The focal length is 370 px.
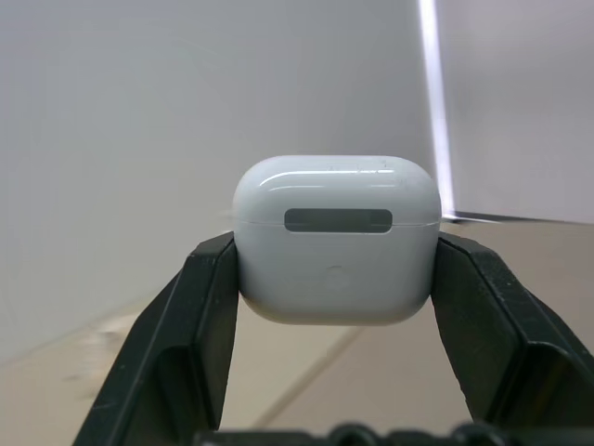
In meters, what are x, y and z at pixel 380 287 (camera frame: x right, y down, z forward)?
(0.020, 0.014, 0.085)

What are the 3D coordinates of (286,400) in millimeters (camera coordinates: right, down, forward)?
(-8, 155, 327)

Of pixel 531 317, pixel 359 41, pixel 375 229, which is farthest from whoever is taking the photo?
pixel 359 41

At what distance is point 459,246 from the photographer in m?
0.080

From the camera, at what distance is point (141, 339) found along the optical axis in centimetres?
6.1

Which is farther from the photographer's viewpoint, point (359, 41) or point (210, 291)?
point (359, 41)

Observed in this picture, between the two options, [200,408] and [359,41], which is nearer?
[200,408]

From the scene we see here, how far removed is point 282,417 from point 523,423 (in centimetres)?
27.9

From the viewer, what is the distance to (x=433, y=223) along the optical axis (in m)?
0.083

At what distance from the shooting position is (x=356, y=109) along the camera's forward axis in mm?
836

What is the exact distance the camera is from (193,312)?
63 millimetres

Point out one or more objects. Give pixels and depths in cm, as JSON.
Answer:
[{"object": "white case", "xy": [337, 238], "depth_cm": 8.4}]

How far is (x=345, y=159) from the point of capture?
0.285 ft

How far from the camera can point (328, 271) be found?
85 millimetres

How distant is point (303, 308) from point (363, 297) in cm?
1.4

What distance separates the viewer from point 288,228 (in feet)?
0.277

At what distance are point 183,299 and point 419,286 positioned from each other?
5.4cm
